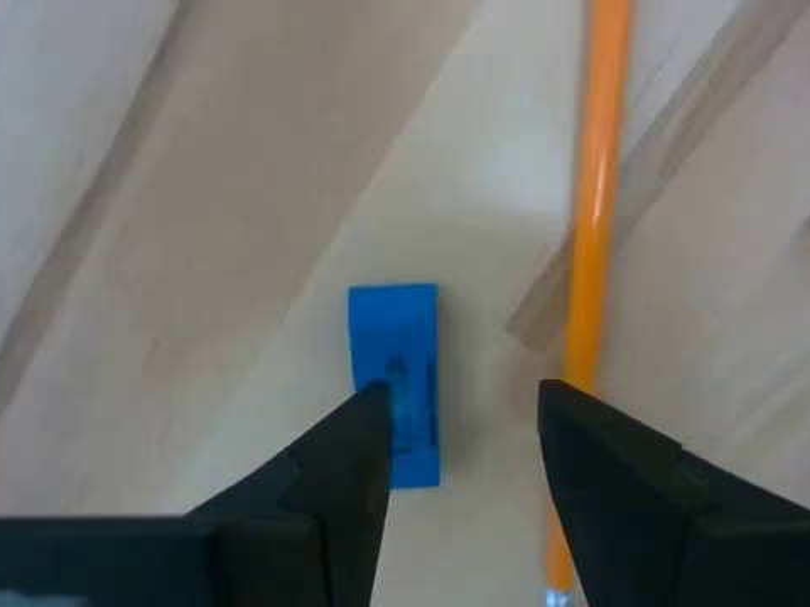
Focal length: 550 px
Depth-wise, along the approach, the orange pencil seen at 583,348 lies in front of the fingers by 2.1 cm.
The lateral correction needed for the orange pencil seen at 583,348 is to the right.
